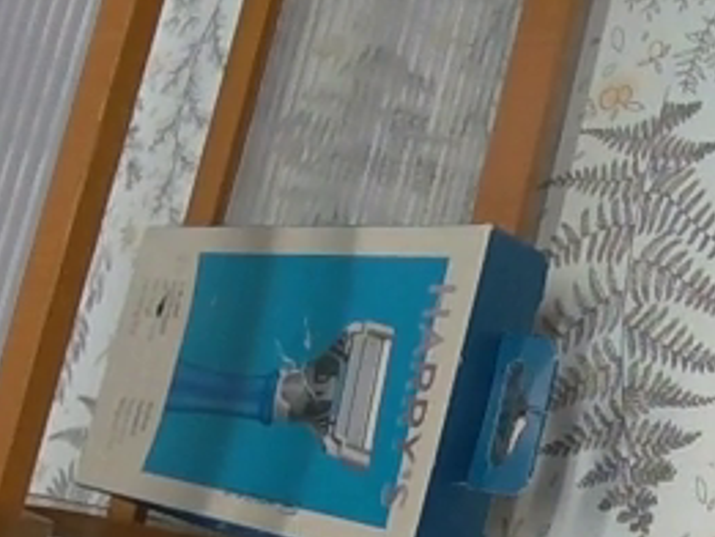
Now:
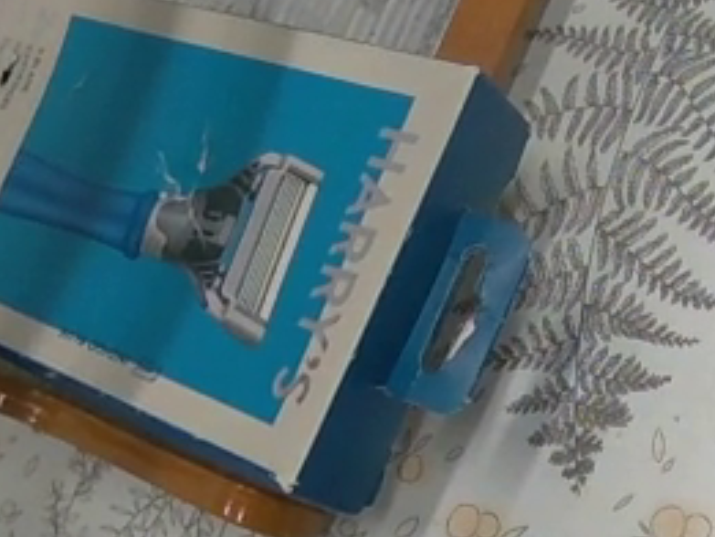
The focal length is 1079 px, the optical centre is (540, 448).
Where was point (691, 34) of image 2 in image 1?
[670, 154]
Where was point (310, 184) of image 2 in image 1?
[386, 340]
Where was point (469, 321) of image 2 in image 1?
[520, 419]
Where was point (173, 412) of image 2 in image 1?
[312, 534]
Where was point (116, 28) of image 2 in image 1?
[232, 255]
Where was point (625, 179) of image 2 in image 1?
[639, 280]
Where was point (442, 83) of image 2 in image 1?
[467, 242]
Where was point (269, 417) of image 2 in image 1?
[382, 523]
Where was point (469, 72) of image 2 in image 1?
[485, 229]
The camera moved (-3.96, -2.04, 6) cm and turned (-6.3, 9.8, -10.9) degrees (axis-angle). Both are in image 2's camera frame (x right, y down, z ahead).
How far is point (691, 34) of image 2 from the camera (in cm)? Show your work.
In image 1: (670, 154)
Lens distortion: small
With the camera's turn undone = (670, 154) rotated by (6.3, -9.8, 10.9) degrees = (553, 40)
Shift in x = 553 - 691 = -138 px
Pixels from centre = 553 - 540 = 13 px
Depth = (focal length * move right - pixels from centre * move ahead) / shift = (1079 * (-3.96) - 13 * 6) / (-138) = (-4272.84 - 78) / (-138) = -4350.84 / (-138) = 31.5 cm
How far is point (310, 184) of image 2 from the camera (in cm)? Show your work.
In image 1: (386, 340)
Lens distortion: small
With the camera's turn undone = (386, 340) rotated by (6.3, -9.8, 10.9) degrees = (224, 165)
Shift in x = 224 - 310 = -86 px
Pixels from centre = 224 - 540 = -316 px
Depth = (focal length * move right - pixels from centre * move ahead) / shift = (1079 * (-3.96) - (-316) * 6) / (-86) = (-4272.84 - (-1896)) / (-86) = -2376.84 / (-86) = 27.6 cm
